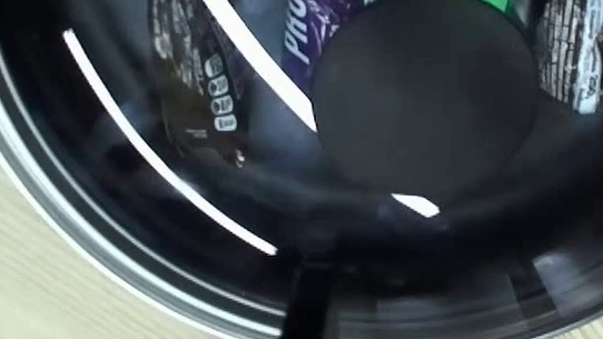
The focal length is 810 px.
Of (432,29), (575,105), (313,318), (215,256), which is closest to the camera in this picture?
(313,318)

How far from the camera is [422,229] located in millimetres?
350

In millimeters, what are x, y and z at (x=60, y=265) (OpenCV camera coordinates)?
(-111, 45, 394)

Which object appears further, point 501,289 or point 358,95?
point 501,289

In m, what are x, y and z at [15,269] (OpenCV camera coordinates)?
(-0.132, 0.047, 0.396)

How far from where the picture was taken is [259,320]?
31.2 cm

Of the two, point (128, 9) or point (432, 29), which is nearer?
point (432, 29)

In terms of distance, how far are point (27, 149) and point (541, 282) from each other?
7.59 inches

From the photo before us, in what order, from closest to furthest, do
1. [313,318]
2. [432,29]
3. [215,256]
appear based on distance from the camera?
[313,318]
[432,29]
[215,256]

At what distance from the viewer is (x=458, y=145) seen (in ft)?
0.65

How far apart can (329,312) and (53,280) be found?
0.29m

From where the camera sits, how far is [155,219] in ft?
1.05

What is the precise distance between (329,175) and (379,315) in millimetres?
68

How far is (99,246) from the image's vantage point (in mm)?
301

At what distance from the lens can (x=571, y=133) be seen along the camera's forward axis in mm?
333

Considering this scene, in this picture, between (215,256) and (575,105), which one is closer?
(575,105)

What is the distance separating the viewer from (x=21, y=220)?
1.249ft

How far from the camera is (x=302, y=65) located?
30.4 centimetres

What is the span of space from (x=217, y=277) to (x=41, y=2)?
0.384 feet

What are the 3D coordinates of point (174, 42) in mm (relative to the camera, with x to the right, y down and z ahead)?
(-45, -46, 304)

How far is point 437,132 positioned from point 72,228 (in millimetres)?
152

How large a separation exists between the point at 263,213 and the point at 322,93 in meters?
0.16

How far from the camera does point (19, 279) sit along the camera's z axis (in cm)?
40.0
